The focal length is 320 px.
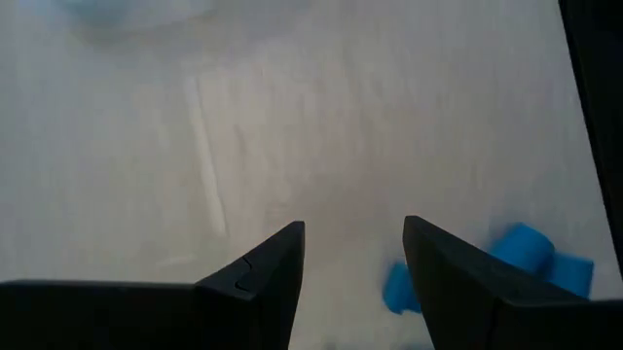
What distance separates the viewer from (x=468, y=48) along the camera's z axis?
0.809 ft

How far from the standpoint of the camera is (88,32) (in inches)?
9.87

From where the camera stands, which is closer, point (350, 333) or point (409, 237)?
point (409, 237)

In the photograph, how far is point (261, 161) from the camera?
0.24 meters

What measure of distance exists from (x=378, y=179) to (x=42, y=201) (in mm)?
264

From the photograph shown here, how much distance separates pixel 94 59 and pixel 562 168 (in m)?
0.38

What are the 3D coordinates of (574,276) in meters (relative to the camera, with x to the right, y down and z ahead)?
(0.180, 0.068, 0.216)

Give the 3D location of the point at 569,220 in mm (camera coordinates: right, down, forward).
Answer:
(198, 32, 241)

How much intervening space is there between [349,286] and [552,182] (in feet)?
0.58

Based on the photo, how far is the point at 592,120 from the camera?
0.24m

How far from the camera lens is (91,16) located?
250mm

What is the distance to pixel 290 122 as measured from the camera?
0.808 ft

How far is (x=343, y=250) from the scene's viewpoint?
0.24m

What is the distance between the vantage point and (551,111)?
244 mm

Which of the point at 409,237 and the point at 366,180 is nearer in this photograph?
the point at 409,237

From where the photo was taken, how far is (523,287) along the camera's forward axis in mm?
59

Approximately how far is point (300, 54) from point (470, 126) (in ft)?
0.47

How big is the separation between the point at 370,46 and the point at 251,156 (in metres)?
0.13

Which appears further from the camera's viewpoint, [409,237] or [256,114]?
[256,114]

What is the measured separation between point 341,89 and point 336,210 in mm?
94

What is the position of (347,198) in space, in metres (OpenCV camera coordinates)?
(0.025, 0.016, 0.243)
